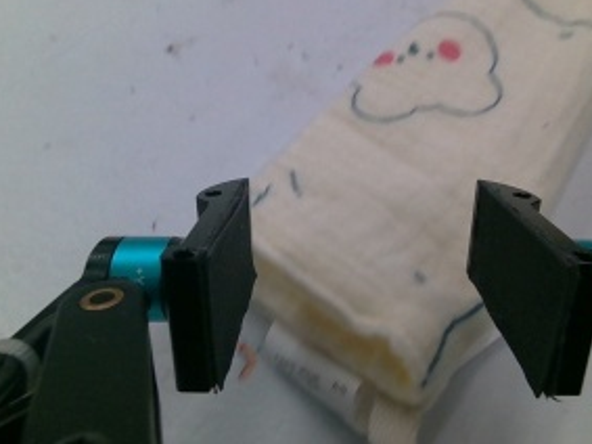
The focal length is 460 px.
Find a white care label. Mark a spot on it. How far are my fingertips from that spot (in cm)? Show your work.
Where the fingertips would meet: pixel (356, 222), depth: about 11.4 cm
White care label: pixel (329, 382), depth: about 11.3 cm
Ahead = object depth - fingertip depth = 11.3 - 11.4 = -0.1 cm
Right of the fingertips: about -0.7 cm
Down from the fingertips: about 4.0 cm
Total distance = sqrt(ahead^2 + right^2 + down^2) = sqrt((-0.1)^2 + (-0.7)^2 + 4.0^2) = 4.1 cm
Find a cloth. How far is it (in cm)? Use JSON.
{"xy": [505, 53], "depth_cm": 16.2}
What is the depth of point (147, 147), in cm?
17.0
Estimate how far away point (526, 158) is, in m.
0.132
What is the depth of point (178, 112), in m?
0.179
